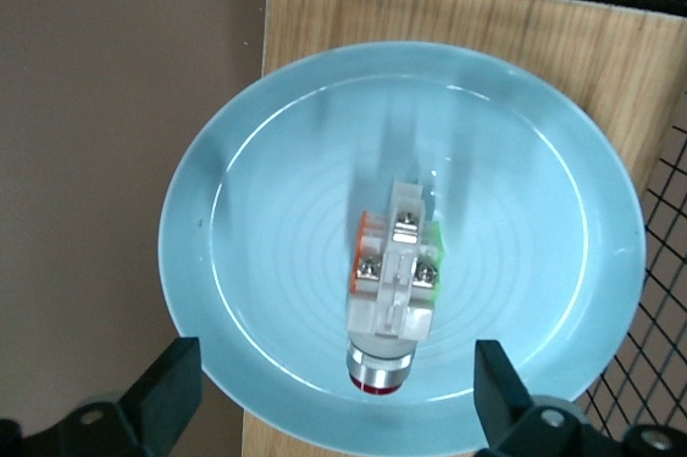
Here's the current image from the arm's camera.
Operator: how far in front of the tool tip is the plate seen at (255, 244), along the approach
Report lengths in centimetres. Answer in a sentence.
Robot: Moving straight along its axis, the tool tip reaches the level of the plate seen at (255, 244) after 3.8 centimetres.
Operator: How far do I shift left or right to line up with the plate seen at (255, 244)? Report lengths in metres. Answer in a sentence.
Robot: The left/right gap between the gripper fingers and the plate seen at (255, 244) measures 0.037 metres left.
